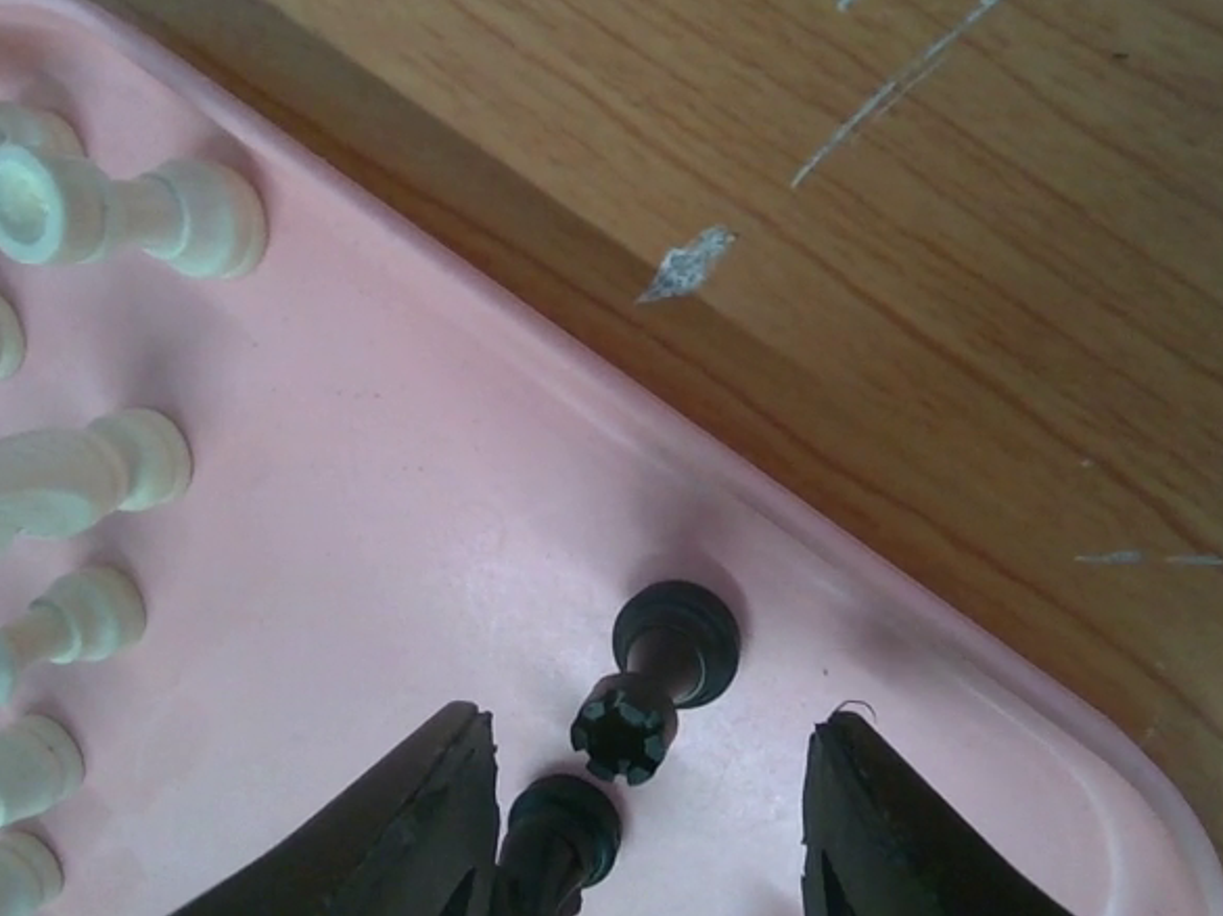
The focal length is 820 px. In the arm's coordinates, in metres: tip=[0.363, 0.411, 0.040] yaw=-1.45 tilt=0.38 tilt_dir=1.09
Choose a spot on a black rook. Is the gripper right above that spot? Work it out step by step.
Black rook: at (649, 684)
Going straight down, the gripper lands at: (658, 753)
Error right in the image ≈ -0.001 m
Error up in the image ≈ 0.009 m
Image right, in the arm's axes = (cos(yaw), sin(yaw)) = (cos(-1.45), sin(-1.45)) = (0.121, -0.993)
Image up, in the arm's axes = (-sin(yaw), cos(yaw)) = (0.993, 0.121)
Move = error right * image right + error up * image up = -0.001 * (0.121, -0.993) + 0.009 * (0.993, 0.121) = (0.009, 0.002) m
Target = tip + move = (0.363, 0.411) + (0.009, 0.002) = (0.372, 0.413) m
Length of the move = sqrt(0.009^2 + 0.002^2) = 0.009 m
Lined up (within 0.02 m)? 0.009 < 0.02, so yes
